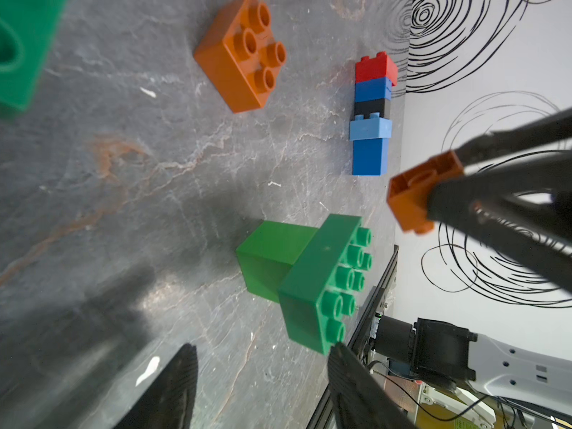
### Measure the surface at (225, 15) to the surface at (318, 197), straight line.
15.0 cm.

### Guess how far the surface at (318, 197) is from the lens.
22.5 cm.

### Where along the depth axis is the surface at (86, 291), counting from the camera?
7.3 cm.

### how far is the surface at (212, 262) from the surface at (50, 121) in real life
8.1 cm.

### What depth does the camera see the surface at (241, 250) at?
13.3 cm.

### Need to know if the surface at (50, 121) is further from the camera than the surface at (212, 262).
No.

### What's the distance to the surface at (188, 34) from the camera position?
9.8 cm.

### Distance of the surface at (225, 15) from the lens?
10.2 cm.

